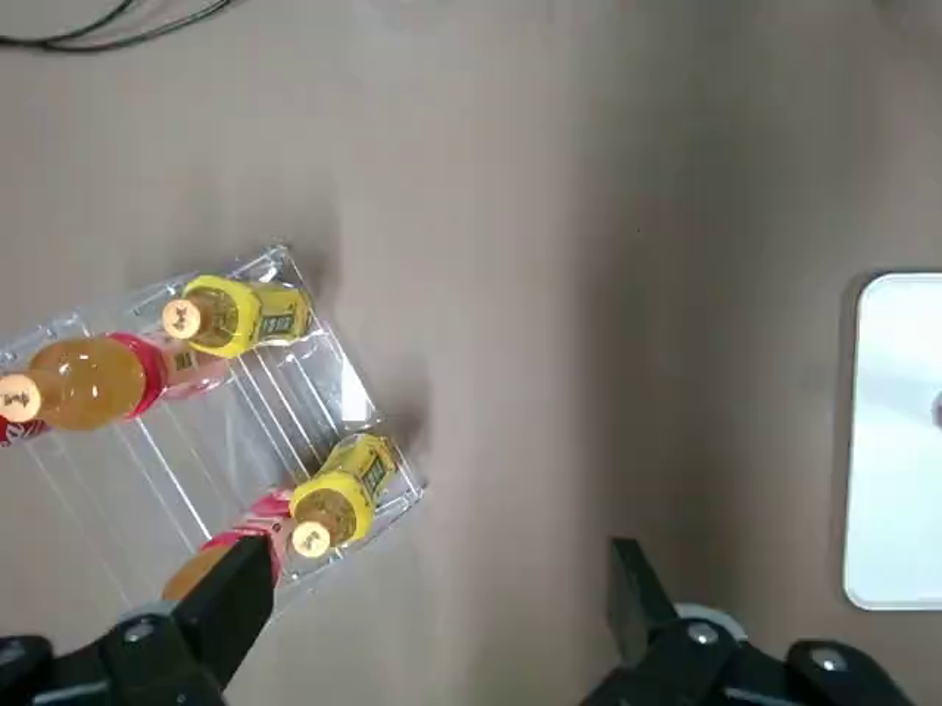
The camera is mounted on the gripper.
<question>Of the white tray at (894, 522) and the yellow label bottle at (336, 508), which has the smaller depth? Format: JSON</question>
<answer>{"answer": "yellow label bottle"}</answer>
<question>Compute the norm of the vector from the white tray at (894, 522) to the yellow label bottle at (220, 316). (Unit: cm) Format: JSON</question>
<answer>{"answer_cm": 72.0}</answer>
